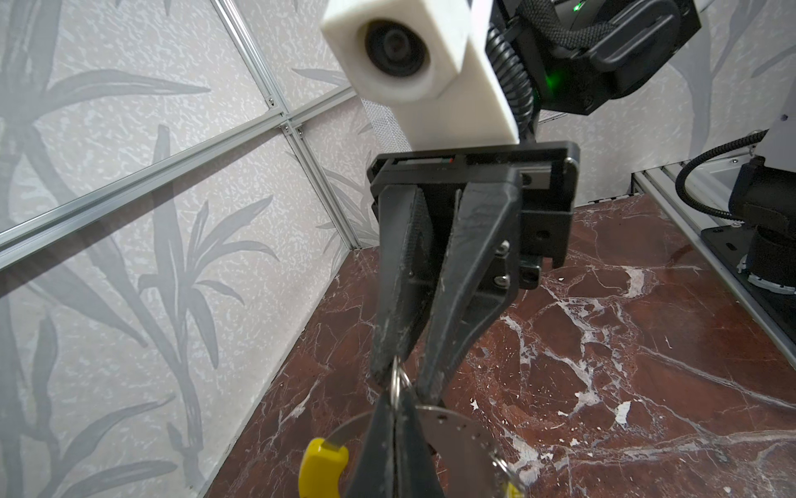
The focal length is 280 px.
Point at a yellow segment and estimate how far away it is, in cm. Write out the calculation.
Position in the image: (324, 462)
Edges: (300, 465), (340, 474)
Size in pixels = sqrt((340 - 300)**2 + (474 - 465)**2) = 41 px
Actual size ~ 1.6 cm
Depth = focal length * actual size / size in pixels = 280 * 1.6 / 41 = 10.9 cm
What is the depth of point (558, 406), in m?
0.33
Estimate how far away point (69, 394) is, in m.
0.35
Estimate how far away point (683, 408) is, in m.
0.28
